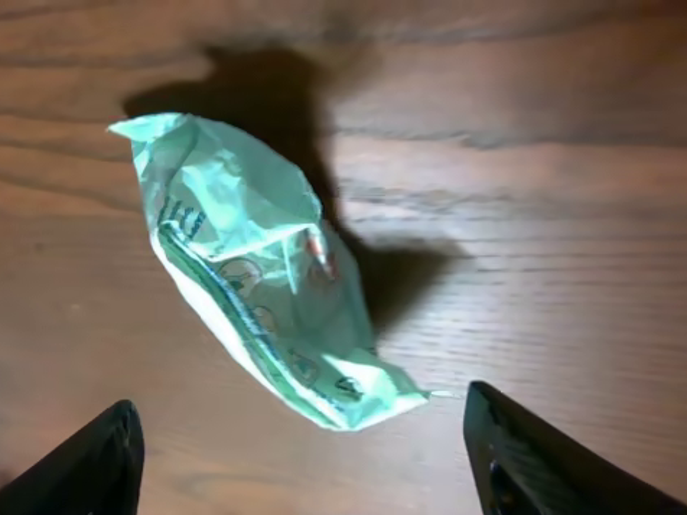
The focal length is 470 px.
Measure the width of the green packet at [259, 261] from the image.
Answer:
0.046 meters
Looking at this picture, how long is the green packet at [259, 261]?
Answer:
0.108 meters
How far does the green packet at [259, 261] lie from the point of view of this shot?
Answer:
0.126 meters
